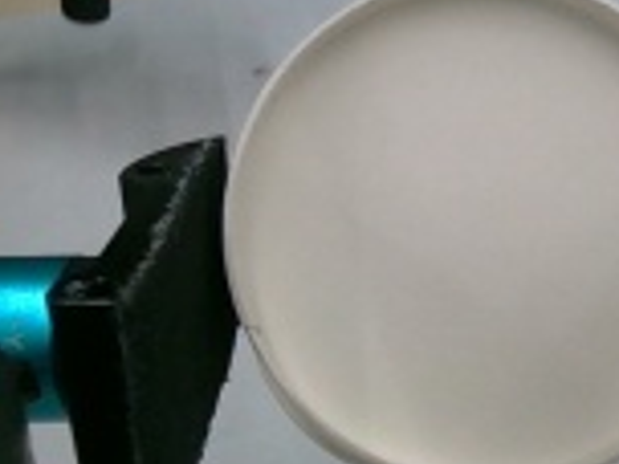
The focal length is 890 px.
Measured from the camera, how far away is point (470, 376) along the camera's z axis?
0.096 m

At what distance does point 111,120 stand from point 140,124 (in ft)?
0.054

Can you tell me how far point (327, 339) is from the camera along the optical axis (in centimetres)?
9.8

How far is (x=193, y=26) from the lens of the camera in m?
0.525

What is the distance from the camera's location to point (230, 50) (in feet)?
1.633

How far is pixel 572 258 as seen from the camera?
9.6cm

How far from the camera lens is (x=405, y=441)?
96 mm

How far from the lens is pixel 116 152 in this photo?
425 mm

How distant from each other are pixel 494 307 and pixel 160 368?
0.120 ft

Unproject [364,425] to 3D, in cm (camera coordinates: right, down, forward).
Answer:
(0.6, 2.1, 9.6)

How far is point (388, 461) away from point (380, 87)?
4.2cm

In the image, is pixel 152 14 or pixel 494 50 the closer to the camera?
pixel 494 50

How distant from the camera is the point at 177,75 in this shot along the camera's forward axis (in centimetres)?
48.0

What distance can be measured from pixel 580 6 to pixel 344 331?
4.5 centimetres

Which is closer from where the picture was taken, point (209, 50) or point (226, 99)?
point (226, 99)

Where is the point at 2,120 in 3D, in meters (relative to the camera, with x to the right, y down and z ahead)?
(-0.151, -0.055, 0.456)

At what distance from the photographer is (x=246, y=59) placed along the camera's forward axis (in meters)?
0.488

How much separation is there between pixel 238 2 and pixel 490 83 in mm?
469

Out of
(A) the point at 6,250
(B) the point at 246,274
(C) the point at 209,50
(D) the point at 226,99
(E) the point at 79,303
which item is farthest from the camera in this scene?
(C) the point at 209,50

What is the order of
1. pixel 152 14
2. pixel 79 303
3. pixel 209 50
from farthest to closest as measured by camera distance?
pixel 152 14
pixel 209 50
pixel 79 303

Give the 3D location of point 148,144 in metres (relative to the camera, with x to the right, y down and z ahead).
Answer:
(-0.075, -0.041, 0.429)

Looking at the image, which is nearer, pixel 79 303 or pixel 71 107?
pixel 79 303
